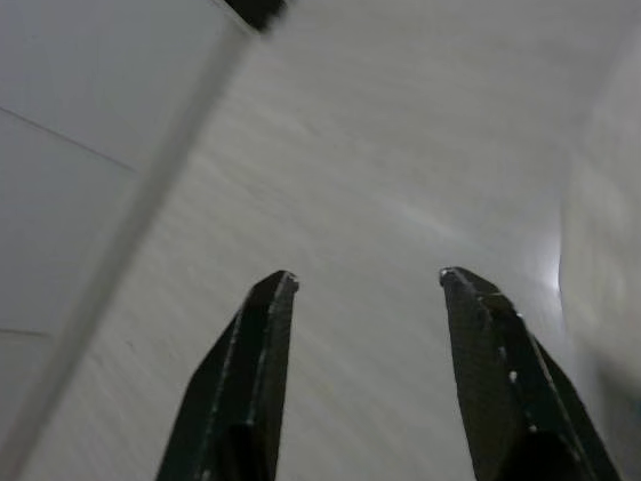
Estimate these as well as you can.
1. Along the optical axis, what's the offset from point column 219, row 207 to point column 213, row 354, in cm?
-79.9
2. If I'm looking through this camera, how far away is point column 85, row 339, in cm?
97.5
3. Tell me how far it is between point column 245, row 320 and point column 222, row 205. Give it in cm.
81.6
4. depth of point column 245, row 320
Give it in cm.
8.4
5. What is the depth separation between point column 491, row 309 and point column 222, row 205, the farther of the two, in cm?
79.6
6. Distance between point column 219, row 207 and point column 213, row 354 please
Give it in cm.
82.0
